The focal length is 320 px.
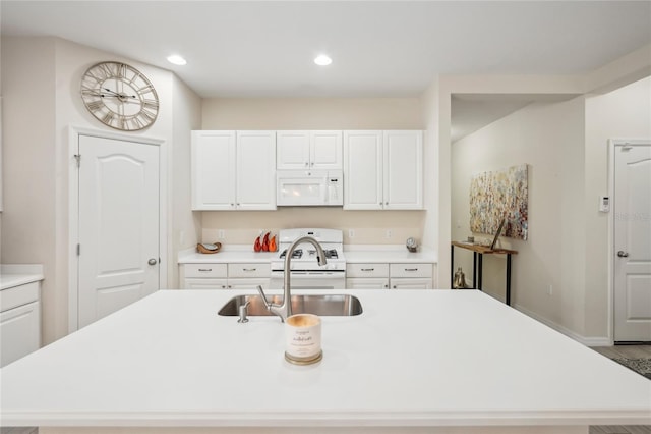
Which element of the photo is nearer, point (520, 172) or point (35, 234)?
point (35, 234)

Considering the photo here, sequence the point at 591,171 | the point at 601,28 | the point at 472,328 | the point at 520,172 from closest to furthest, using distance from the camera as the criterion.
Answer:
the point at 472,328 → the point at 601,28 → the point at 591,171 → the point at 520,172

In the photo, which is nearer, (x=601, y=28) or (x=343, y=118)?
(x=601, y=28)

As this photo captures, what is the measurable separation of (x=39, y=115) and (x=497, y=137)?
526cm

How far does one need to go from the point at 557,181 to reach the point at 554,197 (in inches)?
6.8

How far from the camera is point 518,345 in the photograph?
108 centimetres

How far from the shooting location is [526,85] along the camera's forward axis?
3180 mm

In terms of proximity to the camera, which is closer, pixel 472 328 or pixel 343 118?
pixel 472 328

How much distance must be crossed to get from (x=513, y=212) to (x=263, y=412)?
437cm

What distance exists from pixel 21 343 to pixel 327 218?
9.32 ft

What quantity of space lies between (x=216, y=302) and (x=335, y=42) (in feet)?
7.06

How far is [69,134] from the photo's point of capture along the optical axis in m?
2.47

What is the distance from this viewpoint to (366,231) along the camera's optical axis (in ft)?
12.6

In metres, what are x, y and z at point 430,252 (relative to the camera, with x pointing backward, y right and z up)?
(-3.39, 1.13, -0.38)

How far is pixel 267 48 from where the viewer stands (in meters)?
2.64

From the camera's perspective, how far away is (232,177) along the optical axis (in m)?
3.51

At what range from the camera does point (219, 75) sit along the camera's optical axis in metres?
3.18

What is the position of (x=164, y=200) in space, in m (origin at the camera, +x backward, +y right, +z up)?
(-3.01, -1.54, 0.16)

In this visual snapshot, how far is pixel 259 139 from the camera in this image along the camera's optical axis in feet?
11.5

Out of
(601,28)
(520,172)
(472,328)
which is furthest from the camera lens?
(520,172)

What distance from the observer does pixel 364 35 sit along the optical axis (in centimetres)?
243

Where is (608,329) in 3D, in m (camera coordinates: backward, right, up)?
(-3.21, 2.88, -1.14)

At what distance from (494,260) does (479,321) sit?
383 cm
